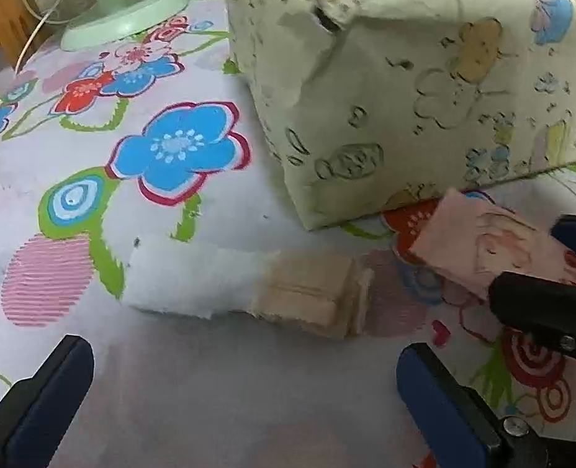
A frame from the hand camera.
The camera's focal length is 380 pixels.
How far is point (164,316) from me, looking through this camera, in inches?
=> 5.5 inches
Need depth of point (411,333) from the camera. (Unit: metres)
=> 0.130 metres
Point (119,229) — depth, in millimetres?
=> 171 millimetres
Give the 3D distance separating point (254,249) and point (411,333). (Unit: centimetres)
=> 7.1 centimetres
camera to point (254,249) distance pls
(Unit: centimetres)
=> 15.8 centimetres
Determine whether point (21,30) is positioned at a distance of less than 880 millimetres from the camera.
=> yes
